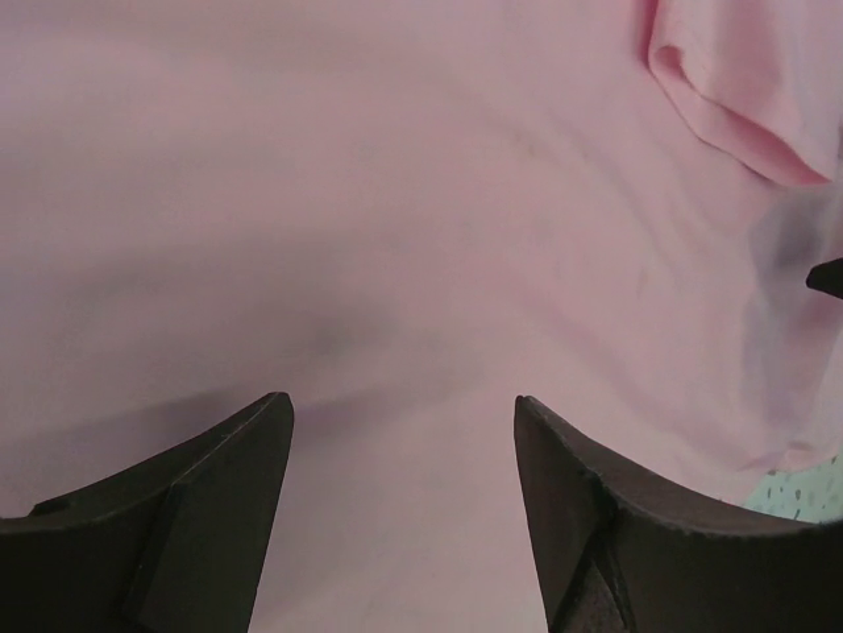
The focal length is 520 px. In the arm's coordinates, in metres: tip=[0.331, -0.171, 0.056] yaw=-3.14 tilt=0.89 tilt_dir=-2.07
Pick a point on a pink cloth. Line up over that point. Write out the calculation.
Pink cloth: at (408, 214)
Spot straight below the gripper: (339, 376)
Error right in the image: about 0.028 m
Error up in the image: about 0.061 m
Image right, in the arm's axes = (cos(yaw), sin(yaw)) = (cos(-3.14), sin(-3.14)) = (-1.000, -0.002)
Image up, in the arm's axes = (-sin(yaw), cos(yaw)) = (0.002, -1.000)
Move = error right * image right + error up * image up = 0.028 * (-1.000, -0.002) + 0.061 * (0.002, -1.000) = (-0.028, -0.061) m
Goal = tip + move = (0.331, -0.171) + (-0.028, -0.061) = (0.303, -0.232) m
Distance to move = sqrt((-0.028)^2 + (-0.061)^2) = 0.067 m
Already lined up (within 0.02 m)? 0.067 >= 0.02, so no
